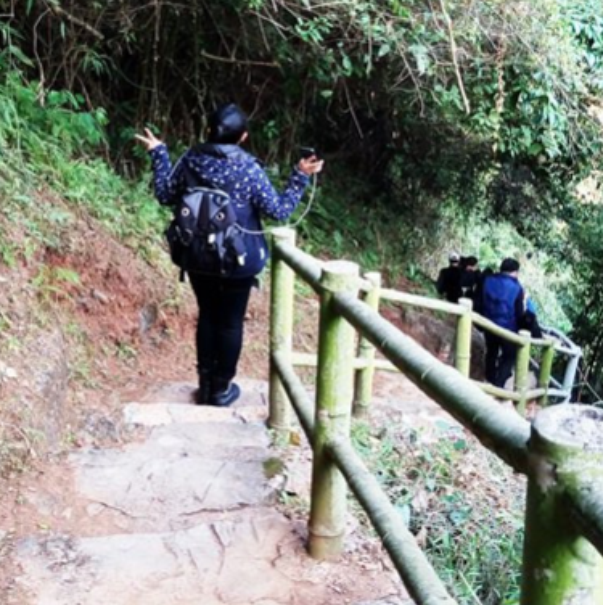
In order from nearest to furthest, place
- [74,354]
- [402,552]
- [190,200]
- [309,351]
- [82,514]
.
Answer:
[402,552] → [82,514] → [190,200] → [74,354] → [309,351]

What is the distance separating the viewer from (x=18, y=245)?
15.0 ft

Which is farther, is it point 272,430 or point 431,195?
point 431,195

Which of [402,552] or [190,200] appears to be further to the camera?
[190,200]

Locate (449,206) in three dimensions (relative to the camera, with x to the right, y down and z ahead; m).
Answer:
(1.97, -1.29, 11.00)

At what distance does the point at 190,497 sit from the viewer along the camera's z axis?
335 centimetres

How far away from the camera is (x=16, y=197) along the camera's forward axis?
4871 mm

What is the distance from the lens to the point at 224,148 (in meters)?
3.97

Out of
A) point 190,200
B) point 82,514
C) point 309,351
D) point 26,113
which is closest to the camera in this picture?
point 82,514

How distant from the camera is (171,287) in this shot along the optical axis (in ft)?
21.1

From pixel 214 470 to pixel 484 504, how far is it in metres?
1.13

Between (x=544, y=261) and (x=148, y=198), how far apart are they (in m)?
6.67

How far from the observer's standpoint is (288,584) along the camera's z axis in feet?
8.89

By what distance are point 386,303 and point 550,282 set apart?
380 centimetres

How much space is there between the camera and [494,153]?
381 inches

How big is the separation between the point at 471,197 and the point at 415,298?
574 cm

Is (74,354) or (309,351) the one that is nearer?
(74,354)

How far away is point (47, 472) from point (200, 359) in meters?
1.22

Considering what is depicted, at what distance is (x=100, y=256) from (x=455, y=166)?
6.03 m

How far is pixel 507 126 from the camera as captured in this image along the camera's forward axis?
7801 mm

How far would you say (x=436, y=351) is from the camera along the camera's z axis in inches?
389

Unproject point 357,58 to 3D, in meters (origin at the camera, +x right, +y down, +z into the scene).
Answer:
(0.54, -2.34, 7.71)

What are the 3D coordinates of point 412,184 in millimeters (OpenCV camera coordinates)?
(1441, -1547, 10647)
